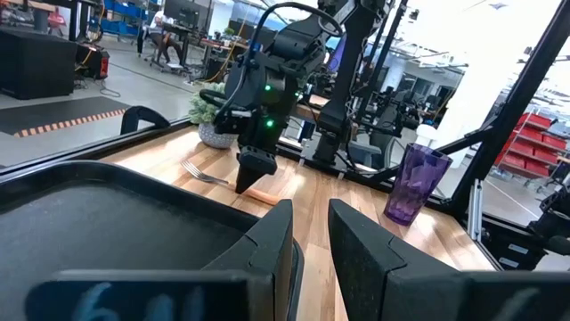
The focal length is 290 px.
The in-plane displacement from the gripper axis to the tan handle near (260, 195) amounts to 0.058 m to the left and 0.173 m down.
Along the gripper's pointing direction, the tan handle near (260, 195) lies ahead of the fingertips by 0.365 m.
